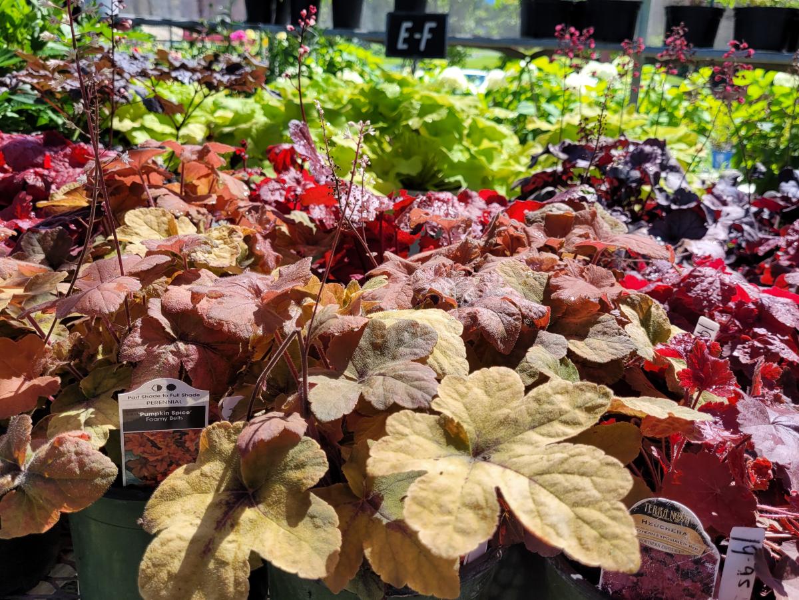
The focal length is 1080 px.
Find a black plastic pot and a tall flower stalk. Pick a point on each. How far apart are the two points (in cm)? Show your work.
Black plastic pot: at (696, 23), depth: about 343.2 cm
Tall flower stalk: at (572, 60), depth: about 214.6 cm
Gap across the image: about 72.3 cm
Depth gap = 343.2 - 214.6 = 128.6 cm
Straight-line distance = sqrt(gap across the image^2 + depth gap^2) = sqrt(72.3^2 + 128.6^2) = 147.5 cm
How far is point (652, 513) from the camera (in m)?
1.106
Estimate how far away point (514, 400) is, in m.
1.076
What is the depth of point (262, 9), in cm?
381.8
